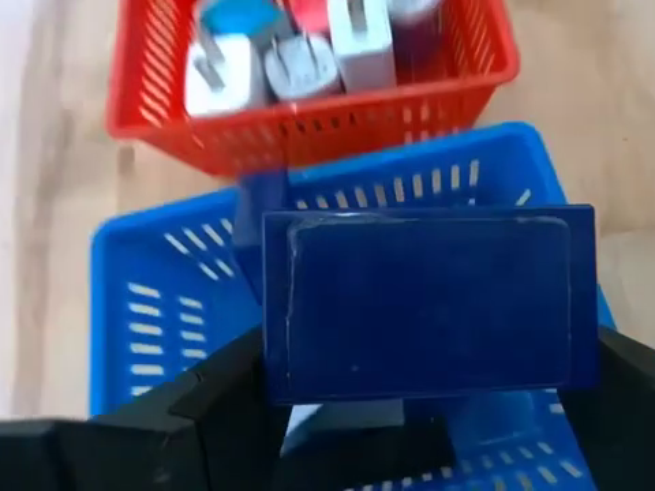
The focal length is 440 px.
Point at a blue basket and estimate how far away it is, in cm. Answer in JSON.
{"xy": [173, 306], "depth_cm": 16.4}
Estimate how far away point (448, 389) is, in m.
0.077
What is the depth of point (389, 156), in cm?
14.6
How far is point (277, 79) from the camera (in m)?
0.178
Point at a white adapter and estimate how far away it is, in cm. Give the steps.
Pixel: (369, 70)
Edges: (333, 47), (391, 40)
Size in pixels = √((391 - 333)² + (47 - 40)²) = 58 px
True size ≈ 2.3 cm
Distance from the camera = focal length × true size / size in pixels = 440 × 2.3 / 58 = 17.4 cm
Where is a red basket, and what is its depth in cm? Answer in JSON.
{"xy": [304, 134], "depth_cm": 17.1}
